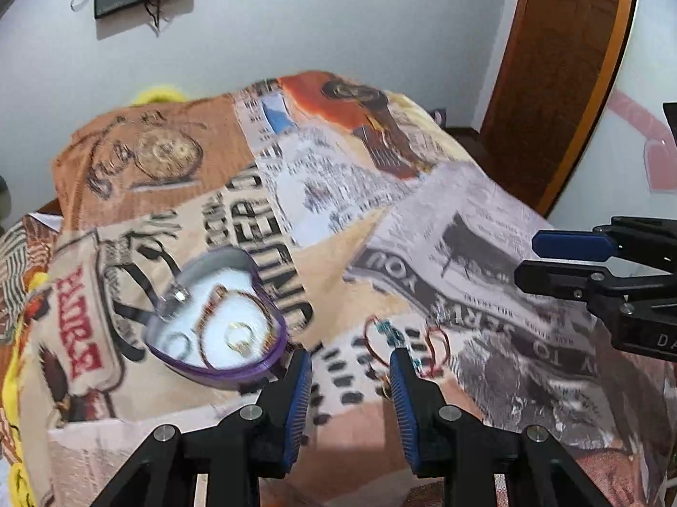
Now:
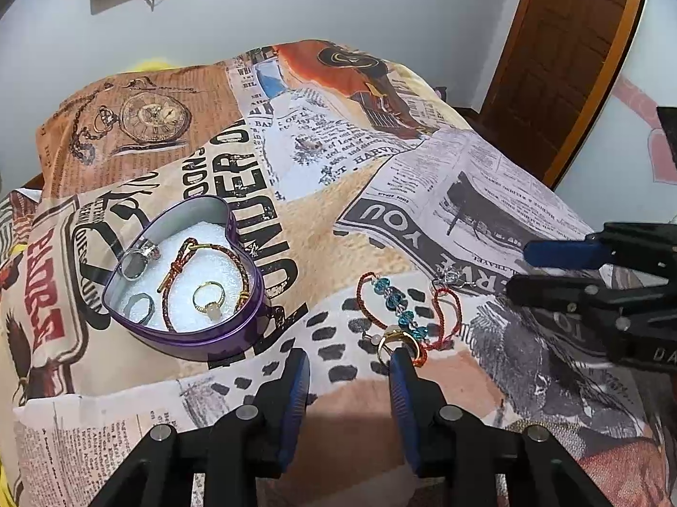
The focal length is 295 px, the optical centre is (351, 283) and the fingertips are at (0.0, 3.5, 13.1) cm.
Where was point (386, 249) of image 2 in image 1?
[387, 295]
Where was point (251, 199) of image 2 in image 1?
[269, 246]
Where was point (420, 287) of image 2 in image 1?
[416, 326]
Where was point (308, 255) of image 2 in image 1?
[321, 299]
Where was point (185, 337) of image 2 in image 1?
[220, 371]
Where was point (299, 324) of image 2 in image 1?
[315, 358]
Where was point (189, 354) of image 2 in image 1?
[221, 384]
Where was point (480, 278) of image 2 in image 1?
[468, 315]
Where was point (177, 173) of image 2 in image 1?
[198, 218]
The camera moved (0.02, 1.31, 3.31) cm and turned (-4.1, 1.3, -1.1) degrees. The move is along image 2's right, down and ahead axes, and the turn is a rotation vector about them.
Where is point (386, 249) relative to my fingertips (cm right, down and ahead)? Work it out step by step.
In image 1: (387, 295)
Lens distortion: small
With the camera's turn undone = (387, 295) rotated by (4.1, -1.3, 1.1) degrees = (380, 275)
Parallax in y = 275 - 249 = 26 px
Pixels from centre = 275 - 283 = -8 px
Depth = (focal length * move down - pixels from centre * move ahead) / parallax = (295 * 1.31 - (-8) * 3.31) / 26 = (386.45 - (-26.48)) / 26 = 412.93 / 26 = 15.9 cm
Right of the camera = (x - centre x) * depth / focal length = (386 - 351) * 15.9 / 295 = 1.9 cm
Down from the camera = (y - centre y) * depth / focal length = (249 - 283) * 15.9 / 295 = -1.8 cm
From the fingertips = (right, down, depth) - fingertips = (1.9, -1.8, 15.9) - (0.0, 3.5, 13.1) = (1.9, -5.3, 2.8) cm
Between the fingers? no
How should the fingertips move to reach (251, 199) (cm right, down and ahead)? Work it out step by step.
In image 1: (269, 246)
Lens distortion: too large to triangulate
Depth by eye ≈ 21.5 cm
Right of the camera ≈ -7.8 cm
Down from the camera ≈ -6.6 cm
From the fingertips = (right, down, depth) - fingertips = (-7.8, -6.6, 21.5) - (0.0, 3.5, 13.1) = (-7.8, -10.1, 8.4) cm
Between the fingers? no
